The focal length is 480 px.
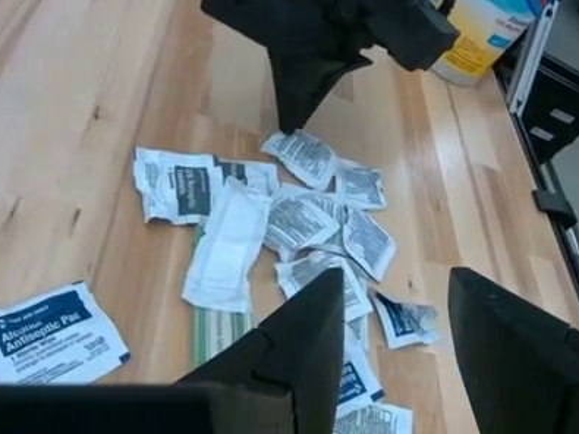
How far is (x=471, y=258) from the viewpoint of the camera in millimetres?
379

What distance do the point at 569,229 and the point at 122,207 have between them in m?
0.442

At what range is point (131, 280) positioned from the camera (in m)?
0.258

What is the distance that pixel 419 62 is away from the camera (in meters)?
0.298

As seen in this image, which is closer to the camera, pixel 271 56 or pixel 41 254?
pixel 41 254

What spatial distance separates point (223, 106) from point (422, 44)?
15.0cm

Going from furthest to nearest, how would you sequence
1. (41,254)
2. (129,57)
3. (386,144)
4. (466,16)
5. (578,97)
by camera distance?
(578,97)
(466,16)
(386,144)
(129,57)
(41,254)

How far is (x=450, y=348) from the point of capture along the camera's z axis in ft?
1.042

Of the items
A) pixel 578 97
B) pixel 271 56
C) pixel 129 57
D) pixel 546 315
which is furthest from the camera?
pixel 578 97

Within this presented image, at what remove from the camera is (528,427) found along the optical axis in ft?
0.214

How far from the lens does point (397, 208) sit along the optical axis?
1.230 ft

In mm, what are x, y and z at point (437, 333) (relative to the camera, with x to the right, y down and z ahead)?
(102, 80, 316)

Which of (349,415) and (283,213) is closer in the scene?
(349,415)

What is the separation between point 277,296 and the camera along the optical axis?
0.286m

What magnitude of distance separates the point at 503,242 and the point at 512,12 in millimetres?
241

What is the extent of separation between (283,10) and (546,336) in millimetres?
269

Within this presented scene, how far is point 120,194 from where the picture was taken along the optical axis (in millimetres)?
284

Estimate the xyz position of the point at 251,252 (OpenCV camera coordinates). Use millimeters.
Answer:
(-21, 21, 289)

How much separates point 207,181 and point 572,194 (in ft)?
8.192

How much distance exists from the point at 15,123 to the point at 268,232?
0.151 meters

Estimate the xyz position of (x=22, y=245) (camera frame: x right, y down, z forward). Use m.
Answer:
(-0.127, 0.014, 0.247)

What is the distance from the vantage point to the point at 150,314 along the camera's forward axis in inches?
9.95

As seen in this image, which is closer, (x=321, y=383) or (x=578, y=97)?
(x=321, y=383)
